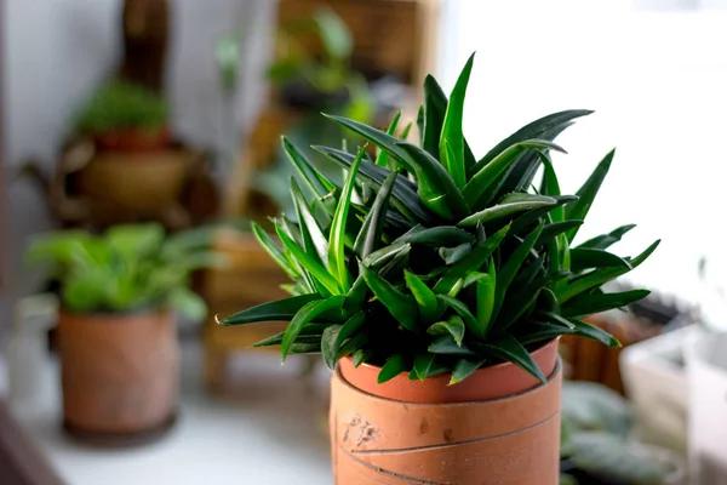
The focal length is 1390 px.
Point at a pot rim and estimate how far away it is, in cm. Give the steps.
Location: (459, 404)
Opposite edges: (345, 384), (561, 372)
Size in pixels = √((561 − 345)² + (384 − 372)²) = 216 px
True size ≈ 13.0 cm
Depth = focal length × true size ÷ size in pixels = 1390 × 13.0 ÷ 216 = 83.7 cm
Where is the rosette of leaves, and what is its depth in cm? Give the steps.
Location: (439, 251)
Opposite edges: (224, 320), (657, 244)
Size in pixels = √((657 − 224)² + (320 − 244)²) = 440 px
True size ≈ 25.7 cm
Depth = focal length × true size ÷ size in pixels = 1390 × 25.7 ÷ 440 = 81.2 cm
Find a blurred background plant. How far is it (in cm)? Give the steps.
Location: (126, 268)
Opposite edges: (29, 261), (223, 263)
Size in pixels = √((223 − 29)² + (263 − 261)²) = 194 px
True size ≈ 18.4 cm
Depth = focal length × true size ÷ size in pixels = 1390 × 18.4 ÷ 194 = 131.8 cm
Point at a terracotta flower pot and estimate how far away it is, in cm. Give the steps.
Location: (118, 374)
Opposite edges: (118, 438), (119, 314)
Size in pixels = √((119 − 118)² + (438 − 314)²) = 124 px
True size ≈ 11.6 cm
Depth = focal length × true size ÷ size in pixels = 1390 × 11.6 ÷ 124 = 130.0 cm
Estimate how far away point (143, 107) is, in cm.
155.5
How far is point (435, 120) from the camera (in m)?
0.833
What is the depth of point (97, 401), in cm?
130.8
